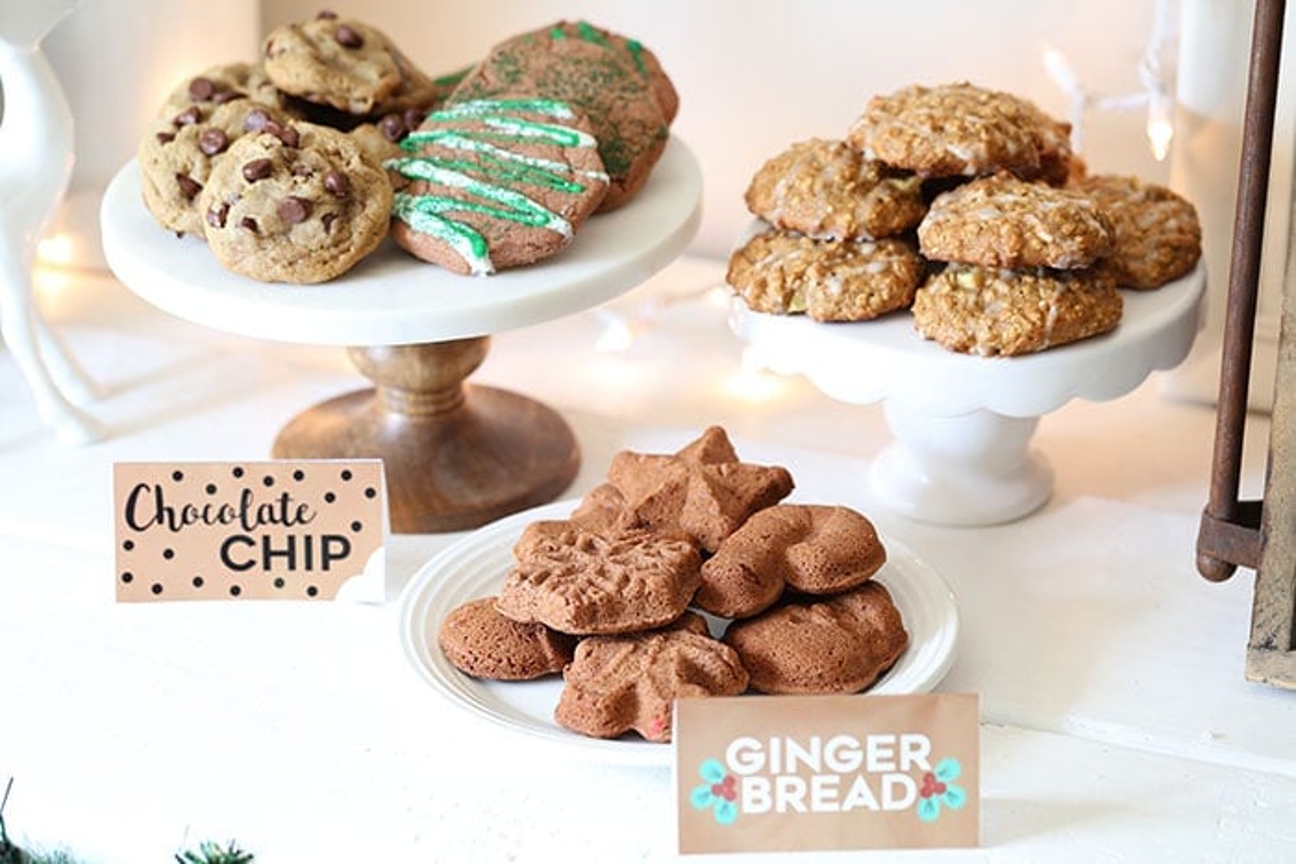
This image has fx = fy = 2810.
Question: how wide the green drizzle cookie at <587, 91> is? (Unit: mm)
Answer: 90 mm wide.

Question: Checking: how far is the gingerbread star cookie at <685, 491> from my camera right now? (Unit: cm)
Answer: Approximately 120.0 cm.

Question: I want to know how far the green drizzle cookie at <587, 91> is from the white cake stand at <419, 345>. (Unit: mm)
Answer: Roughly 144 mm in a straight line.

